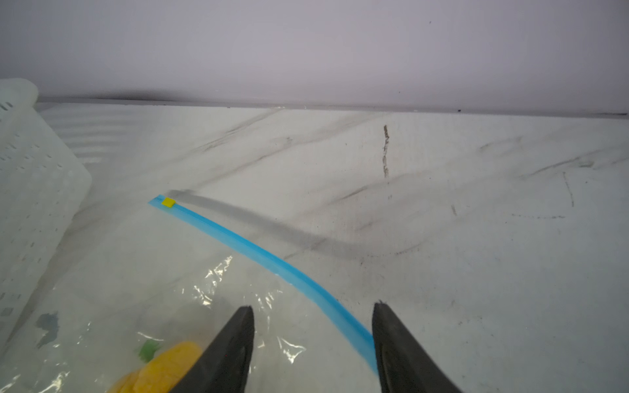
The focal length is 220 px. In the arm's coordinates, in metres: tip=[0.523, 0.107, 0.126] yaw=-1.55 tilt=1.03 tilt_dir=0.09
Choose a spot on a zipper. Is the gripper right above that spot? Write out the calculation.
Zipper: at (265, 259)
Where the gripper would land: (322, 325)
Offset right in the image ~ -0.052 m
Offset up in the image ~ 0.052 m
Image right, in the arm's axes = (cos(yaw), sin(yaw)) = (cos(-1.55), sin(-1.55)) = (0.021, -1.000)
Image up, in the arm's axes = (-sin(yaw), cos(yaw)) = (1.000, 0.021)
Move = offset right * image right + offset up * image up = -0.052 * (0.021, -1.000) + 0.052 * (1.000, 0.021) = (0.051, 0.053) m
New position = tip + move = (0.523, 0.107) + (0.051, 0.053) = (0.574, 0.160) m
Length of the move = sqrt(0.051**2 + 0.053**2) = 0.074 m
Lined up (within 0.02 m)? 0.074 >= 0.02, so no
